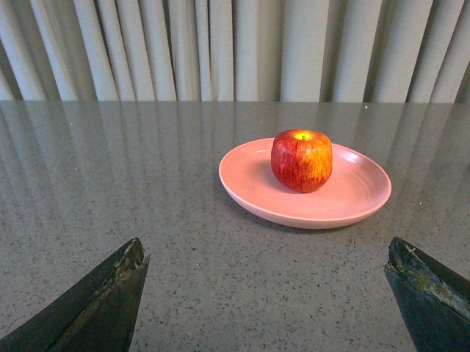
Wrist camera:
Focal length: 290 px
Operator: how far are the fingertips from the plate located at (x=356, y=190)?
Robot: 276 millimetres
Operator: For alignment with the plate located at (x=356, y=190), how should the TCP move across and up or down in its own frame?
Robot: right: 134 millimetres, then down: 112 millimetres
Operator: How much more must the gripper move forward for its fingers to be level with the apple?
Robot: 201 millimetres
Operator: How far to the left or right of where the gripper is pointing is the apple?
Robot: right: 60 millimetres
